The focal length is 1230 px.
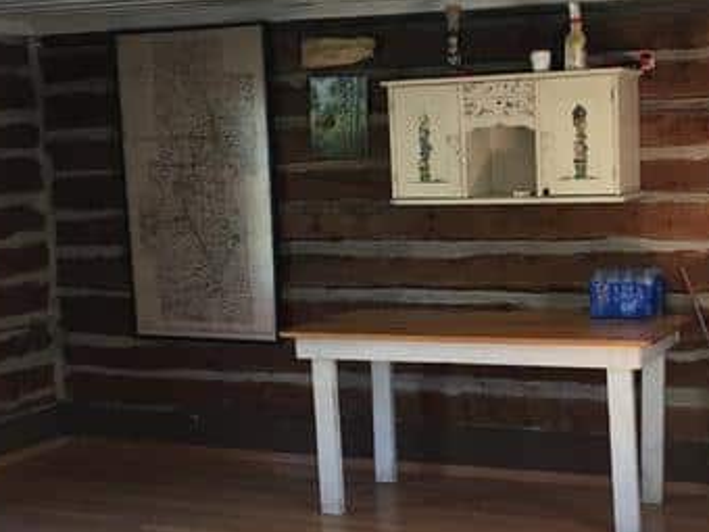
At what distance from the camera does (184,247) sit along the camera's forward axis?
6.65 m

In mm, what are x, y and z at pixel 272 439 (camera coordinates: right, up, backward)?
(-436, -927, -6620)

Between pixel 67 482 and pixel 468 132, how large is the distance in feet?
8.90

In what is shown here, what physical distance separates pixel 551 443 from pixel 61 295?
9.72 feet

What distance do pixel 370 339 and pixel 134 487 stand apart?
1.67 m

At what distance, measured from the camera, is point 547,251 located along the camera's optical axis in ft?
19.1

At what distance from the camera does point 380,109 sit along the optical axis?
614 cm

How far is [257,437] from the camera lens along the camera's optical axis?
21.8ft

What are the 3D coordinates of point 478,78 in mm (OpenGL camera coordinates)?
(554, 835, -5462)

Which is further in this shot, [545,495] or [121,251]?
[121,251]

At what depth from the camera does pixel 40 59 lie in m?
6.95

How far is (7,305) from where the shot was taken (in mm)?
6830

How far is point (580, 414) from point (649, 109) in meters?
1.49

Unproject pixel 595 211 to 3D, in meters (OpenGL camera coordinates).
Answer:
(1.13, 0.25, -5.67)

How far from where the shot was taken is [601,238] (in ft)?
18.6

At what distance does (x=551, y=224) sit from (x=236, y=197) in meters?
1.69

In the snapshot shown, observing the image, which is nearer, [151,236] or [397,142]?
[397,142]

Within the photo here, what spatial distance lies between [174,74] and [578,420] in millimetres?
2757

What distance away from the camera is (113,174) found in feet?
22.5

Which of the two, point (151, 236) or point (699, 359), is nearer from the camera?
point (699, 359)

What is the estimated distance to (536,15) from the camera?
571cm
